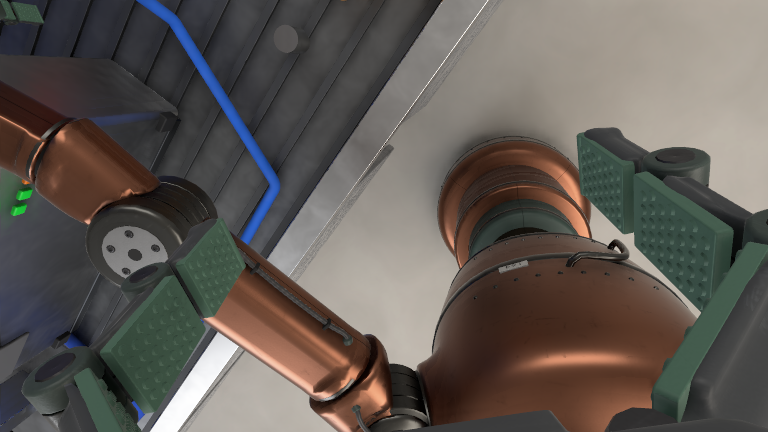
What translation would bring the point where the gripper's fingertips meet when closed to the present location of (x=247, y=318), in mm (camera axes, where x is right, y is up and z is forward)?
(-152, -115, 297)

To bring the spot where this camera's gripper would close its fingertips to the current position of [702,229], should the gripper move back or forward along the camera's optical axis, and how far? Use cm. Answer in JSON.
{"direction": "back", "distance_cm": 7.7}

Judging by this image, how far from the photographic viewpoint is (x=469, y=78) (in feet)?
5.08

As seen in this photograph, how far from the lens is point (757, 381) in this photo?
0.217 ft

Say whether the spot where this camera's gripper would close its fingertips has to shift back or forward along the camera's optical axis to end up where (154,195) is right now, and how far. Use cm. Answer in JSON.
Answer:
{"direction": "forward", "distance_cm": 26.2}

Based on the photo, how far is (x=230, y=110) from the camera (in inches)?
32.04

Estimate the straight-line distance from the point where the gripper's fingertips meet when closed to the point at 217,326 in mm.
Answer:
377

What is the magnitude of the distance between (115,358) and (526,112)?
1604mm

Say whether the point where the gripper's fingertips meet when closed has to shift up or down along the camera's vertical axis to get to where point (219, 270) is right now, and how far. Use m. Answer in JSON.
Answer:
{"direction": "down", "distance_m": 0.025}

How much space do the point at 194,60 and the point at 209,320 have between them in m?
0.53

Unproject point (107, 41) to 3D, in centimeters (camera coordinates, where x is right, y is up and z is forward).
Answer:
(-54.8, 34.6, 85.7)

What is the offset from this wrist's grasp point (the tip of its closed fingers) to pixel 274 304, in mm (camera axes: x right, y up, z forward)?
(-124, -101, 300)

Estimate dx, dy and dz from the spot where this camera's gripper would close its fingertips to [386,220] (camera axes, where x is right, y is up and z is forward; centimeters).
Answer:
(0.5, -2.3, 160.8)

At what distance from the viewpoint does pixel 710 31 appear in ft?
4.51

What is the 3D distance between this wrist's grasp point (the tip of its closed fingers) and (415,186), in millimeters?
1549

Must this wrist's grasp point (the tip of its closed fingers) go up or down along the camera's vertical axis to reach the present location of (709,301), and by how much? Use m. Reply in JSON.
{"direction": "down", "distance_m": 0.019}

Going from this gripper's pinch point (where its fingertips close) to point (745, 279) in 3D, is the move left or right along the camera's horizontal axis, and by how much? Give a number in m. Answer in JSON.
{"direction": "right", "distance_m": 0.059}

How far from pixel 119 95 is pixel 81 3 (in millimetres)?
237

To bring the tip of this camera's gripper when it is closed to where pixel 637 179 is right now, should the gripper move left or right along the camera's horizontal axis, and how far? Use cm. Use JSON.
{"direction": "right", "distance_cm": 6.4}

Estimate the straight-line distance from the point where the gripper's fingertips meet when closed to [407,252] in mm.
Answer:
1645
